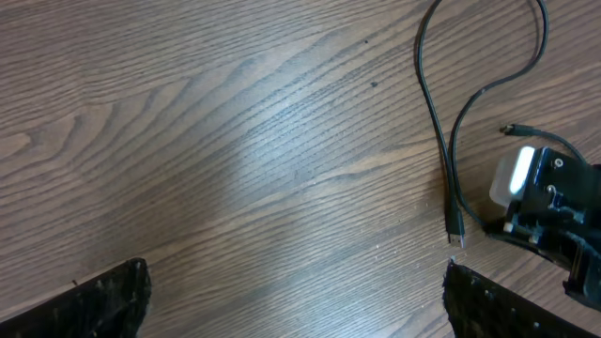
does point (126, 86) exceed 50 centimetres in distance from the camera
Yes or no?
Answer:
no
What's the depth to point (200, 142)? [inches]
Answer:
10.2
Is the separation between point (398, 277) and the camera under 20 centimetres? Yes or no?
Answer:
no
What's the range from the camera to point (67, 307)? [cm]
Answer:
6.3
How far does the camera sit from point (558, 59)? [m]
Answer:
0.327
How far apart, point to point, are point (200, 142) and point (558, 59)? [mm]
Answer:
382
